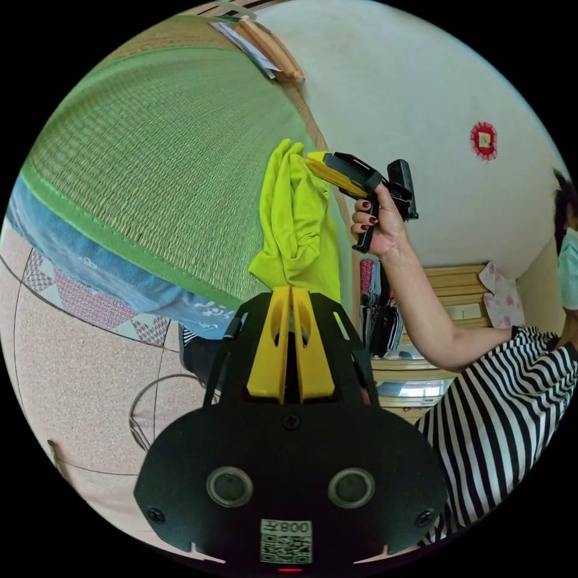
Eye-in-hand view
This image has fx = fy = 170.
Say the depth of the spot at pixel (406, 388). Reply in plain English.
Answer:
Measured from the camera, the spot at pixel (406, 388) is 131.5 cm away.
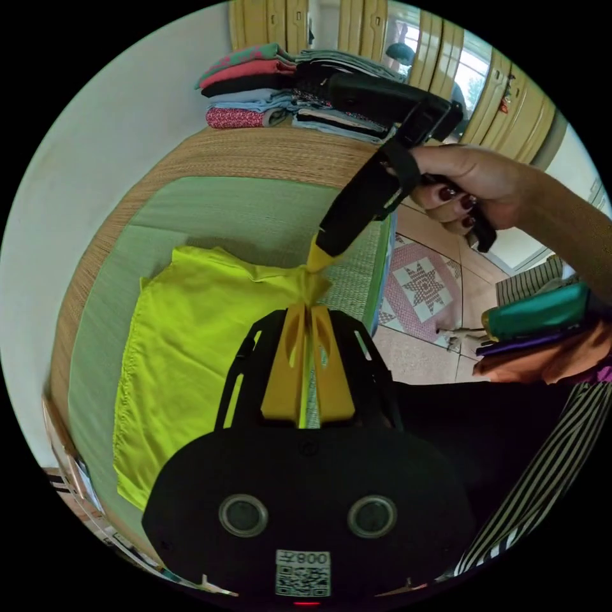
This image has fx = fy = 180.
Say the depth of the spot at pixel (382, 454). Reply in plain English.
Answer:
Measured from the camera, the spot at pixel (382, 454) is 4.2 cm away.
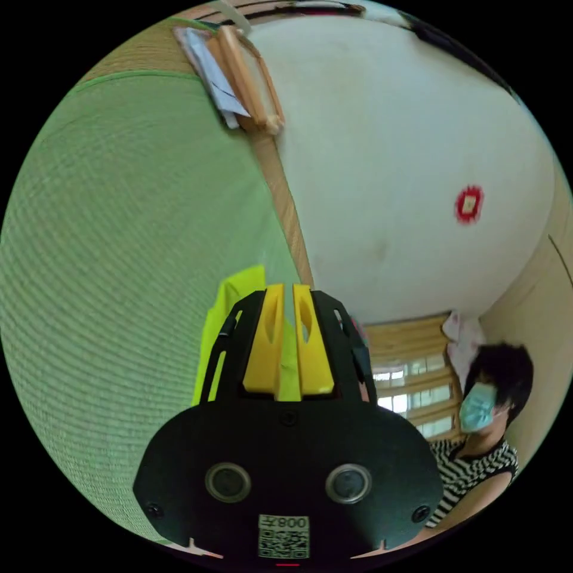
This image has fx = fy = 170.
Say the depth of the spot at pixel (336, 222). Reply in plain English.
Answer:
Measured from the camera, the spot at pixel (336, 222) is 82.3 cm away.
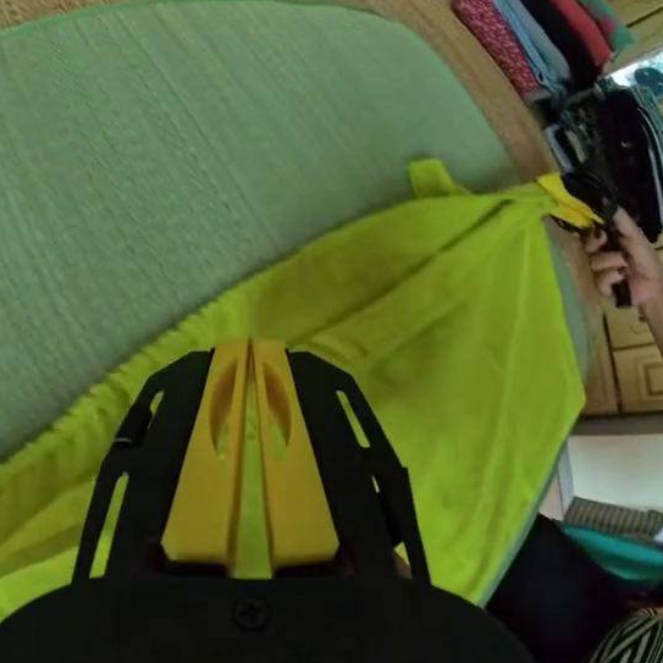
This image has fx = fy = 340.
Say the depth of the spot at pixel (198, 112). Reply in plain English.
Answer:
Measured from the camera, the spot at pixel (198, 112) is 22.7 cm away.
